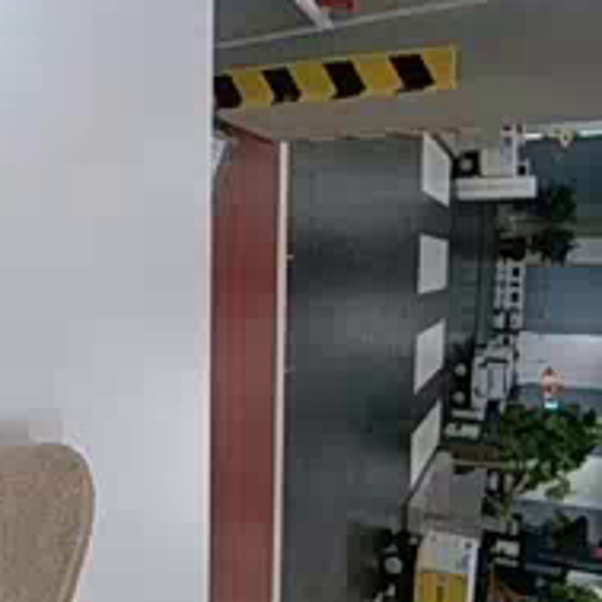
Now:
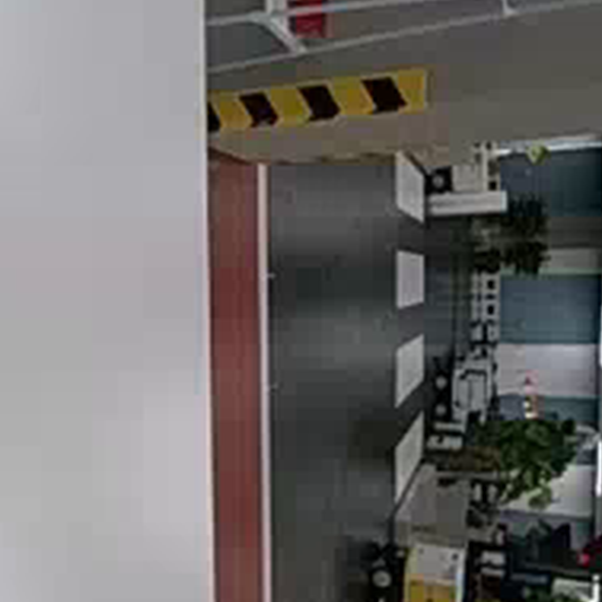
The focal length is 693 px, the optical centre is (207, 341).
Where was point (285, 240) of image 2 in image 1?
[305, 221]
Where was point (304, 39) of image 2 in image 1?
[330, 13]
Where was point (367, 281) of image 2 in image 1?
[389, 266]
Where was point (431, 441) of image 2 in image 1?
[448, 428]
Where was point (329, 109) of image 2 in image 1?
[354, 87]
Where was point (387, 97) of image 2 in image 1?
[414, 74]
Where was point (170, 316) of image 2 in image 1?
[166, 300]
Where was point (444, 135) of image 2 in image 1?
[473, 116]
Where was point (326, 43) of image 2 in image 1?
[352, 16]
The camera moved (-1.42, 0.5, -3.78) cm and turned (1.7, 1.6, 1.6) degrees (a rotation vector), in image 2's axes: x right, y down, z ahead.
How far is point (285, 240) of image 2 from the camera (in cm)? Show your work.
In image 1: (305, 221)
Lens distortion: small
With the camera's turn undone = (305, 221) rotated by (-1.7, -1.6, -1.6) degrees = (282, 240)
Shift in x = 282 - 285 = -3 px, too small to triangulate
Depth by eye ≈ 344.7 cm
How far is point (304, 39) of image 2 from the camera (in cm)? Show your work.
In image 1: (330, 13)
Lens distortion: small
With the camera's turn undone = (330, 13) rotated by (-1.7, -1.6, -1.6) degrees = (300, 36)
Shift in x = 300 - 304 = -4 px, too small to triangulate
Depth by eye ≈ 191.1 cm
